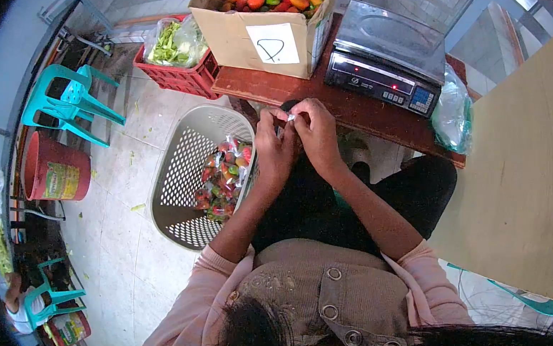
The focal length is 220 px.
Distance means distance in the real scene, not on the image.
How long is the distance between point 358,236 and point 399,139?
14.49 inches

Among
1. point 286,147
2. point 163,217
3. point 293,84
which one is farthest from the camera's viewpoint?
point 163,217

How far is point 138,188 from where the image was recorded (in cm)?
112.8

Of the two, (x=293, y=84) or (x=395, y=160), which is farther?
(x=395, y=160)

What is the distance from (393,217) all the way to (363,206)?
57mm

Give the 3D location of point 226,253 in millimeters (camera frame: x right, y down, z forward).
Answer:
(-93, 145, 374)

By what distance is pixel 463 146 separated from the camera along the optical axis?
50.9cm

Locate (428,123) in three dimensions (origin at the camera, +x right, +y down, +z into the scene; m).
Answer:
(0.453, -0.148, 0.533)

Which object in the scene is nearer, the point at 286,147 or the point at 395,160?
the point at 286,147

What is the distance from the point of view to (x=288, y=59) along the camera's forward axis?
20.40 inches

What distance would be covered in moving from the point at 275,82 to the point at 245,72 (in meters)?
0.110

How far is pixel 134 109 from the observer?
1239mm

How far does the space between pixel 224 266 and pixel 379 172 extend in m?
0.807

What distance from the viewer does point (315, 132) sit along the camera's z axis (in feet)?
1.113

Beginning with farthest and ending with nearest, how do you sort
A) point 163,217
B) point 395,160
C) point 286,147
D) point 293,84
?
point 395,160 > point 163,217 > point 293,84 > point 286,147

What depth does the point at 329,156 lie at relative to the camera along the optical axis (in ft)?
1.118

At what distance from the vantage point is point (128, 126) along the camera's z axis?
121.6 cm

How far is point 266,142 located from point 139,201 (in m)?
1.132

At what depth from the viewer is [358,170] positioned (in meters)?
0.939

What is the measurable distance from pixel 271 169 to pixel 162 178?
0.504 m

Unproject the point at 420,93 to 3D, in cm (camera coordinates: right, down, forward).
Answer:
(40.4, -22.8, 49.6)

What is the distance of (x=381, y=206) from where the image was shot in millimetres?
334
